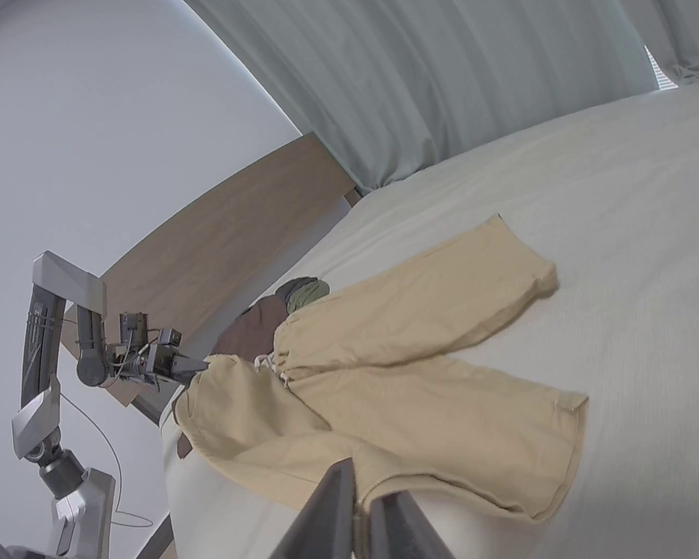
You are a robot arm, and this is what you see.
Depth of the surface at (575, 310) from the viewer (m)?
That's 0.20 m.
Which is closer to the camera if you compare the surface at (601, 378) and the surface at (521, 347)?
The surface at (601, 378), I think.
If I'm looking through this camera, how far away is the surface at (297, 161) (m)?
Somewhere near 1.36 m.
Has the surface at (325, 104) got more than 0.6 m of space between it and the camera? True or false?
true
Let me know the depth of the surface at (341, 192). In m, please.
Maybe 1.47 m.
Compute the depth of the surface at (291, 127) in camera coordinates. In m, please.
Its depth is about 1.45 m.
